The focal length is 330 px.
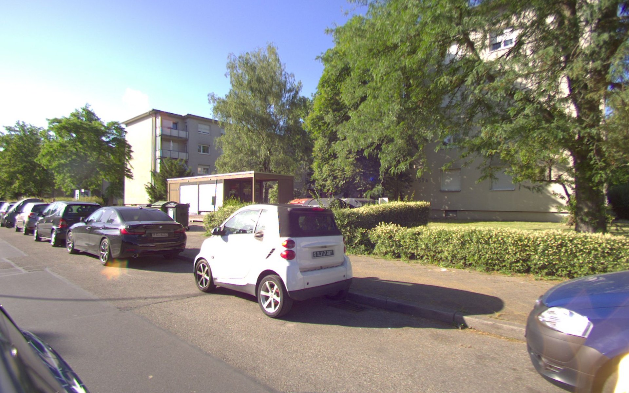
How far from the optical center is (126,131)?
1776 inches

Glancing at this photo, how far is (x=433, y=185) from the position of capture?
22.1 metres

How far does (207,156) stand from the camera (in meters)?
43.6

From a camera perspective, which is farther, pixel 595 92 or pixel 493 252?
pixel 493 252

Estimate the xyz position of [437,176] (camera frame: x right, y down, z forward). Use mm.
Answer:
(8636, -1219, 21999)

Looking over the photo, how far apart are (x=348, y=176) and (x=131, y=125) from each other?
36.9 metres

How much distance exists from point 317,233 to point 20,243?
1350cm

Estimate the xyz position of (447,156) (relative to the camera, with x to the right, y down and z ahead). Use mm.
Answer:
(9098, -2492, 21598)

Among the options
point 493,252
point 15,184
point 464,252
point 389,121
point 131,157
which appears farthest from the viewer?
point 15,184

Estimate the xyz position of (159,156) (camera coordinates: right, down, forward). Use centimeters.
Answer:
(-1788, -454, 3890)

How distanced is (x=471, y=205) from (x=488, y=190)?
134 cm

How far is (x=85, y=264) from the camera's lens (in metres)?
8.30

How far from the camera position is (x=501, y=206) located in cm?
1948

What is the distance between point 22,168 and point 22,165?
24.8 ft

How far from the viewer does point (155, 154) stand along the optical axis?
130ft

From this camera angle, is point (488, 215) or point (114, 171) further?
point (114, 171)

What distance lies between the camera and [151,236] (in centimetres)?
798

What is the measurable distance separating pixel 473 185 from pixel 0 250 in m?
22.7

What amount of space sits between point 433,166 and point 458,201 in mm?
2839

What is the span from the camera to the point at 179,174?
29.0 meters

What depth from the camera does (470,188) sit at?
2062 centimetres

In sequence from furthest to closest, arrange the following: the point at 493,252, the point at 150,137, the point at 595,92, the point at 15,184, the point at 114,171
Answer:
the point at 15,184 > the point at 150,137 > the point at 114,171 > the point at 493,252 > the point at 595,92

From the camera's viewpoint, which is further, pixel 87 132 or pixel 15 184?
pixel 15 184
